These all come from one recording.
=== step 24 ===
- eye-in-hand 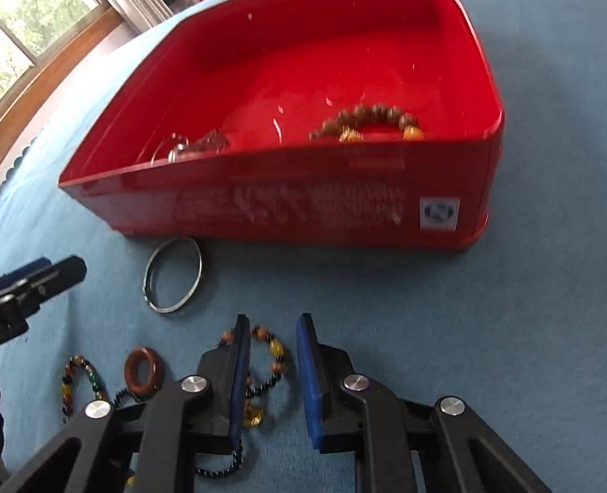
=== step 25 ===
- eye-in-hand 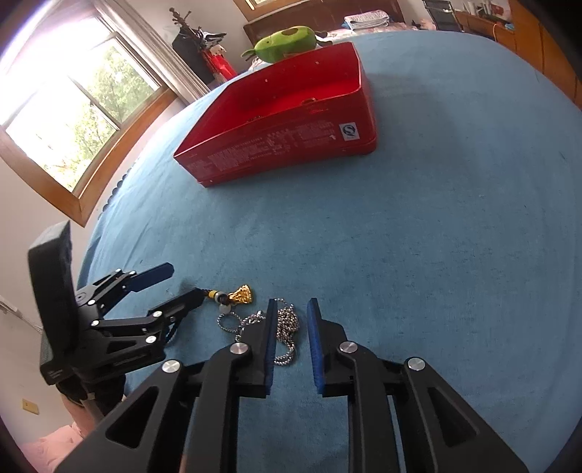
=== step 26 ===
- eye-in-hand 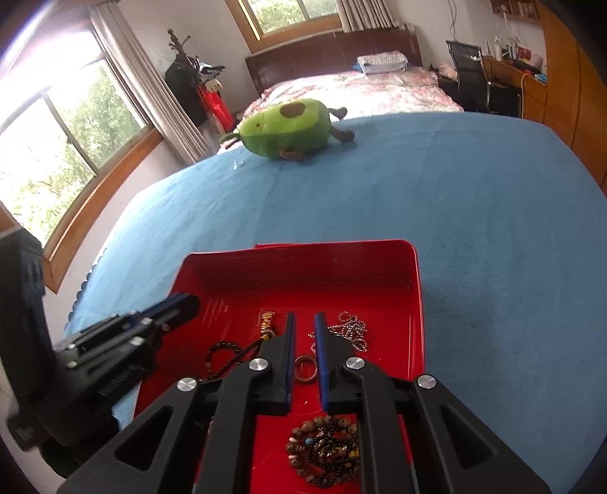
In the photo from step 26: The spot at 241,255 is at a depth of 23.3 centimeters.
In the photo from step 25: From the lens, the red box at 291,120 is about 18.4 centimeters away.
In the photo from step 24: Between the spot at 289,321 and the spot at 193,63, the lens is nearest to the spot at 289,321.
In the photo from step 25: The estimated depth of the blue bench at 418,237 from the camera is 14.9 centimeters.
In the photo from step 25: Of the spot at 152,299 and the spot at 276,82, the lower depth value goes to the spot at 152,299.
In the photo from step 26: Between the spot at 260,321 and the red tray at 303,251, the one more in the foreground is the red tray at 303,251.
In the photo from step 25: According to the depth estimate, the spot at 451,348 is 10.7 centimeters from the camera.
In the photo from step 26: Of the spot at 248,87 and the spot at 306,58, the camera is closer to the spot at 306,58.
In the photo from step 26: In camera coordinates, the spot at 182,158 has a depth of 170.2 centimeters.
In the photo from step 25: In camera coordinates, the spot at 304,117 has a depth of 17.8 centimeters.
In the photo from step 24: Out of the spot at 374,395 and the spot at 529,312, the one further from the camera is the spot at 529,312.
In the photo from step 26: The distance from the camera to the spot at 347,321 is 21.6 centimeters.
